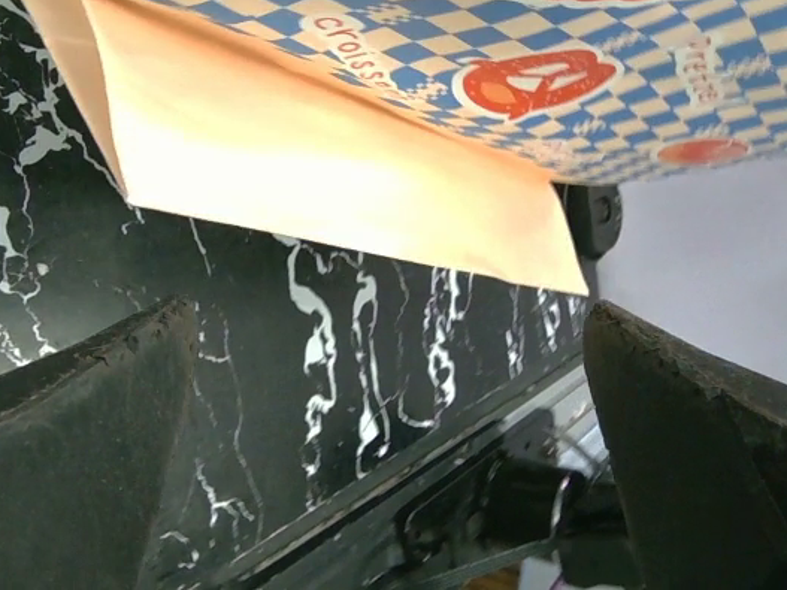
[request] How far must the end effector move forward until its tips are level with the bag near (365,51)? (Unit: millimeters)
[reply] 92 millimeters
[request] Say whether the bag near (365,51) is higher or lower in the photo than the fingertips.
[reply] higher
